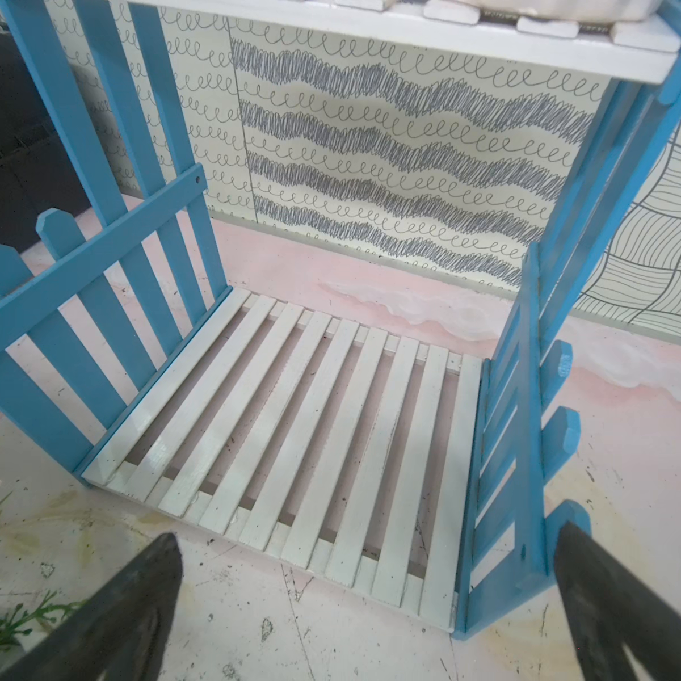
How far is the blue-framed white slatted rack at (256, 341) displaced sideways from the gripper fingers, in centimetres? No need to be exact.
Answer: 11 centimetres to the left, roughly.
what is distance of the blue-framed white slatted rack to the camera
Use centimetres. No need to be exact.
Answer: I'd estimate 37 centimetres.
